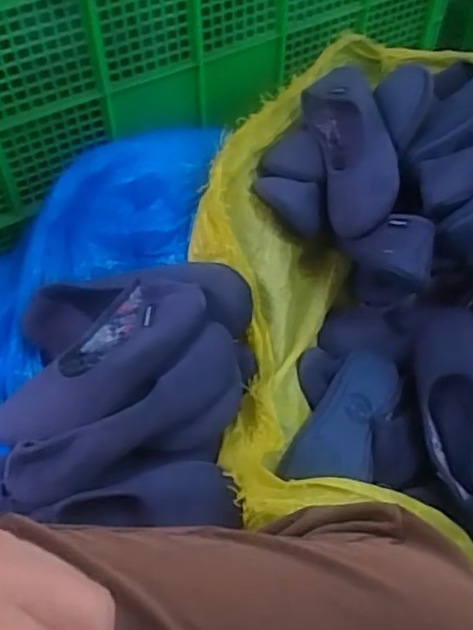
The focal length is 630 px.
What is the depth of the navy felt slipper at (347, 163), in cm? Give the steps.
Edge pixels: (331, 71), (374, 229)
Real size parallel to the image plane ≈ 21.2 cm
Apparent size = √((374 − 331)² + (229 − 71)²) = 164 px
Distance from the camera = focal length × real size / apparent size = 630 × 21.2 / 164 = 81.4 cm
